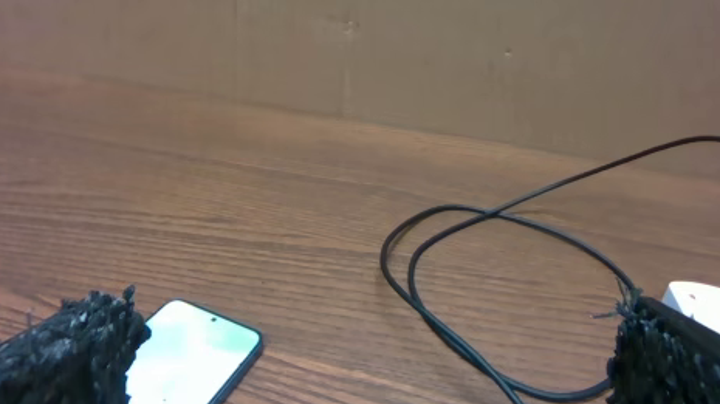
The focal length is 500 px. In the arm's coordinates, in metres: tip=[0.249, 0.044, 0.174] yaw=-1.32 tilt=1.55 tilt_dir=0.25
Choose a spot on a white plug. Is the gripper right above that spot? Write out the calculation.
White plug: at (711, 304)
Where the gripper would land: below the picture
Gap right in the picture ≈ 0.242 m
Gap up in the picture ≈ 0.193 m
Picture right, in the arm's axes = (cos(yaw), sin(yaw)) = (cos(-1.32), sin(-1.32)) = (0.248, -0.969)
Picture up, in the arm's axes = (-sin(yaw), cos(yaw)) = (0.969, 0.248)
Move = gap right × picture right + gap up × picture up = 0.242 × (0.248, -0.969) + 0.193 × (0.969, 0.248) = (0.247, -0.187) m
Target = tip + move = (0.249, 0.044) + (0.247, -0.187) = (0.496, -0.143) m
Distance to move = √(0.247² + (-0.187)²) = 0.310 m
Lined up (within 0.02 m)? 0.310 ≥ 0.02, so no
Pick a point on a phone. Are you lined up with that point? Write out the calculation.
Phone: at (202, 350)
Where the gripper would land: below the picture
Gap right in the picture ≈ -0.092 m
Gap up in the picture ≈ 0.142 m
Picture right, in the arm's axes = (cos(yaw), sin(yaw)) = (cos(-1.32), sin(-1.32)) = (0.248, -0.969)
Picture up, in the arm's axes = (-sin(yaw), cos(yaw)) = (0.969, 0.248)
Move = gap right × picture right + gap up × picture up = -0.092 × (0.248, -0.969) + 0.142 × (0.969, 0.248) = (0.115, 0.124) m
Target = tip + move = (0.249, 0.044) + (0.115, 0.124) = (0.364, 0.168) m
Distance to move = √(0.115² + 0.124²) = 0.169 m
Lined up (within 0.02 m)? 0.169 ≥ 0.02, so no
